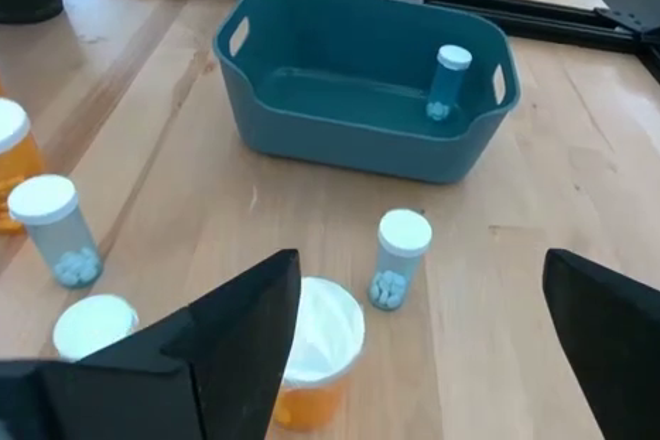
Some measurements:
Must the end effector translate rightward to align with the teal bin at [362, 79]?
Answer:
no
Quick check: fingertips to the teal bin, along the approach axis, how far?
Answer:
about 0.327 metres
